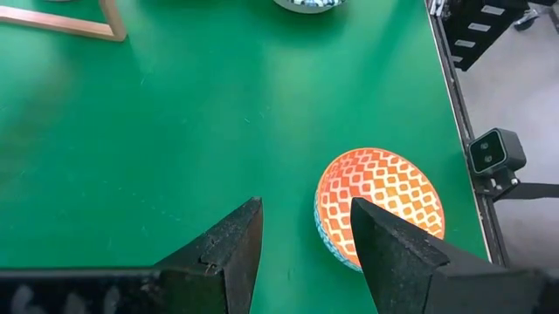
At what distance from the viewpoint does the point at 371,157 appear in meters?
0.284

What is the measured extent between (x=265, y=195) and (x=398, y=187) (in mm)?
139

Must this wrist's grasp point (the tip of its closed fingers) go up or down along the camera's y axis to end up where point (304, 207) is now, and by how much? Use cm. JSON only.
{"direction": "down", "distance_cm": 3.1}

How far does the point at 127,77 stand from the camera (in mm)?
349

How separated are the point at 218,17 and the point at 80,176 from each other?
0.955ft

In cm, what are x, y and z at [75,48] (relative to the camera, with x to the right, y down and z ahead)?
(-26.5, -14.3, 35.9)

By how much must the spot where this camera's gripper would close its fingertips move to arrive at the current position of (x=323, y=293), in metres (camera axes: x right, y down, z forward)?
(0.029, 0.106, 0.154)

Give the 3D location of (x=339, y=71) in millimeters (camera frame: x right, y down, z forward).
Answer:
(82, -127, 404)

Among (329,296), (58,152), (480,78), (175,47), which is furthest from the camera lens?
(480,78)

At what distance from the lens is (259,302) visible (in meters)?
0.253

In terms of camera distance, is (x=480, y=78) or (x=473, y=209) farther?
(x=480, y=78)

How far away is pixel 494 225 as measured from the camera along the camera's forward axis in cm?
32.1

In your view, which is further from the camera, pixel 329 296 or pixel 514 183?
pixel 514 183

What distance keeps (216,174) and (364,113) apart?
20.7 cm

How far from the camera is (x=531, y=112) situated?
1.733 meters

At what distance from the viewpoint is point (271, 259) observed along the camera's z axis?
271 mm

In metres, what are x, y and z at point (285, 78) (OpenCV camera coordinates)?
(0.004, -0.110, 0.382)

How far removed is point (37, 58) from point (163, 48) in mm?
147

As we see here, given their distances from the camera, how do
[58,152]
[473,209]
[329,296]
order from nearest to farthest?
1. [329,296]
2. [58,152]
3. [473,209]

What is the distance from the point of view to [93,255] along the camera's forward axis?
0.826 ft

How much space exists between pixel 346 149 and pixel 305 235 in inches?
4.67

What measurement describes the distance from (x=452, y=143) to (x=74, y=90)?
1.554 feet

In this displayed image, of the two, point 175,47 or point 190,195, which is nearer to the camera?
point 190,195

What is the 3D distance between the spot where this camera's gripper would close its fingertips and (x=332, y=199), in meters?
0.191

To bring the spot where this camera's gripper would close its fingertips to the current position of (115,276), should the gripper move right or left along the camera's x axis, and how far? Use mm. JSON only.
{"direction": "left", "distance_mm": 31}

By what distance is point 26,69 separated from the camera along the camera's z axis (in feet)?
1.097

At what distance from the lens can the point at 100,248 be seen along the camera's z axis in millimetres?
256
